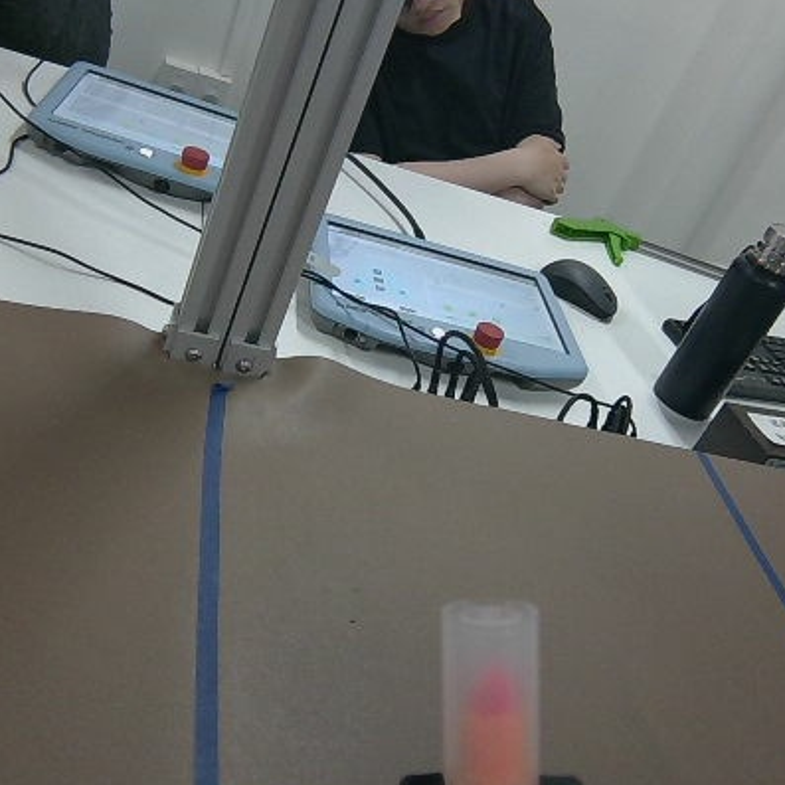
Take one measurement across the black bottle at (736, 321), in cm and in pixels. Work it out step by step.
True size ≈ 6.8 cm
Edges: (706, 300), (760, 338)
Apparent size = sqrt((760 - 706)^2 + (338 - 300)^2) = 66 px
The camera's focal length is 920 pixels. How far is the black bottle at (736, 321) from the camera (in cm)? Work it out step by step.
Distance from the camera = focal length * true size / apparent size = 920 * 6.8 / 66 = 94.8 cm
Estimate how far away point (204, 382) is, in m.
0.576
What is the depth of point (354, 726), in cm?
42.1
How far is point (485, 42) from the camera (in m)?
1.488
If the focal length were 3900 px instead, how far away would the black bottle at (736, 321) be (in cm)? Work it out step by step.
Distance from the camera = focal length * true size / apparent size = 3900 * 6.8 / 66 = 401.8 cm
